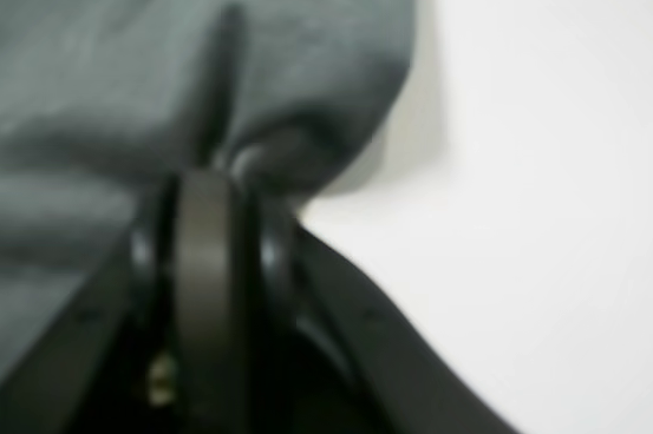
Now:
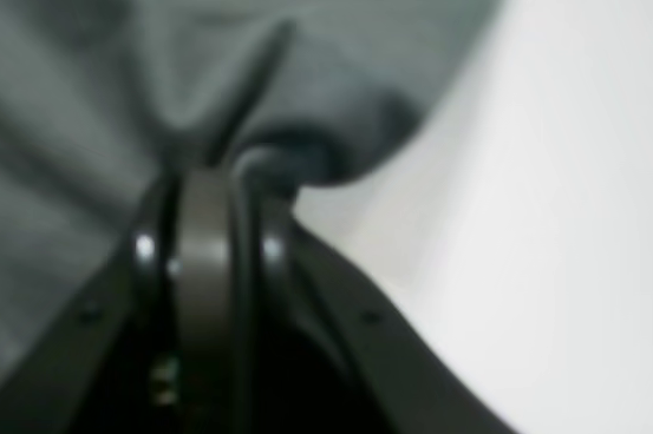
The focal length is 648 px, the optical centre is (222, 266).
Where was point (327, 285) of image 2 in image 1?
on the gripper
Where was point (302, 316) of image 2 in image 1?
on the gripper
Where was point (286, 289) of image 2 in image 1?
on the gripper
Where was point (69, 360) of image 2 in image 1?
on the gripper
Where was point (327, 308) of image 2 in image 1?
on the gripper
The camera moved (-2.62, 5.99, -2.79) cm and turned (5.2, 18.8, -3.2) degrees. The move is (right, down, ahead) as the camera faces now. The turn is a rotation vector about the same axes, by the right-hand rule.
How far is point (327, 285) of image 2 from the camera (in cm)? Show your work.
Same point in image 1: it moves with the camera, so can't triangulate
Depth ~ 8.9 cm
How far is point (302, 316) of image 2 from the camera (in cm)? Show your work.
Same point in image 1: it moves with the camera, so can't triangulate
Depth ~ 8.7 cm
